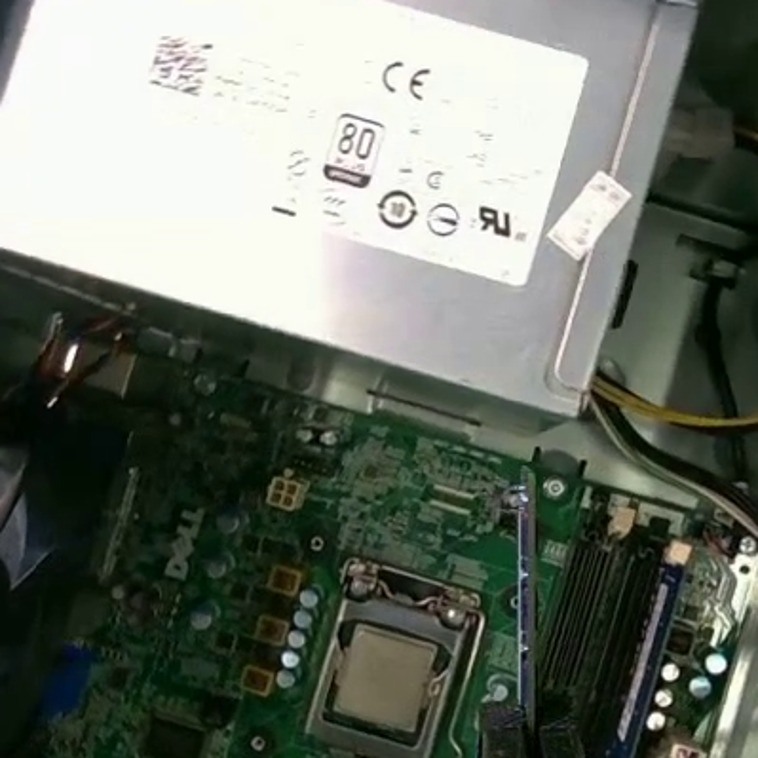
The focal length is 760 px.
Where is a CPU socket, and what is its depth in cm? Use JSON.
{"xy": [407, 631], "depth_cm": 26.5}
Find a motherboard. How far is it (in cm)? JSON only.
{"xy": [293, 635], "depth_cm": 26.2}
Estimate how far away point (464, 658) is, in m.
0.265
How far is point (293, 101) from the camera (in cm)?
13.2
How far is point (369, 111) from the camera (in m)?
0.132
